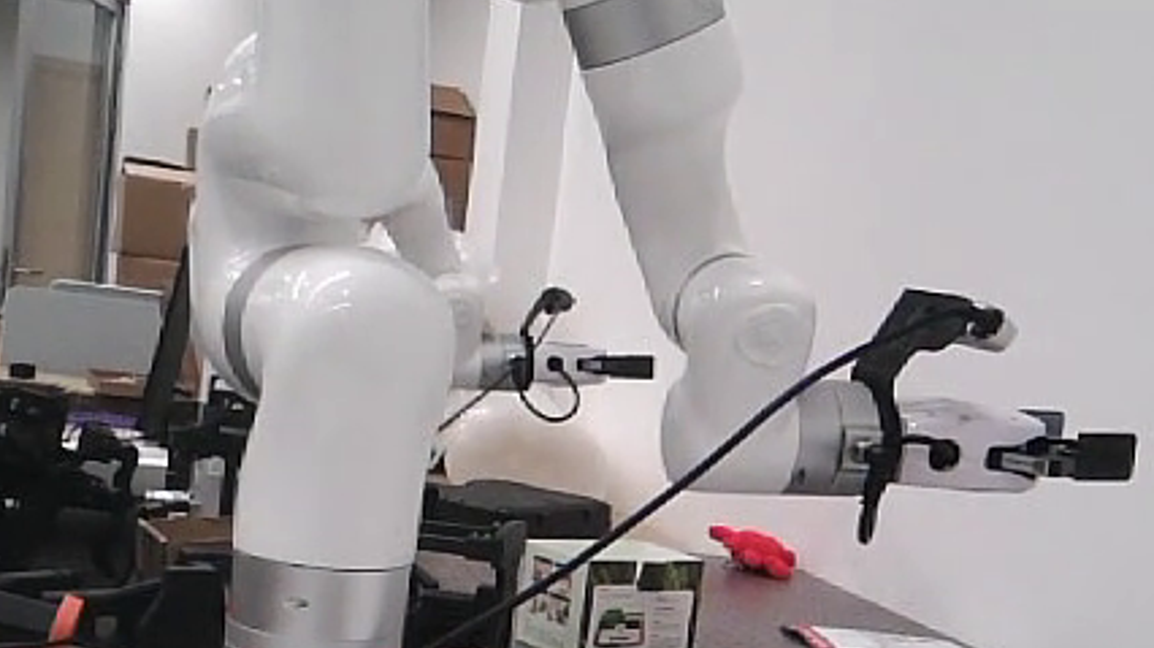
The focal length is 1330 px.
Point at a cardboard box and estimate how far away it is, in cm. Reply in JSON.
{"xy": [153, 191], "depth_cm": 432.8}
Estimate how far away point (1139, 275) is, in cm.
127.1
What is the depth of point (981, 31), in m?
1.534
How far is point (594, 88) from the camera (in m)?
0.781
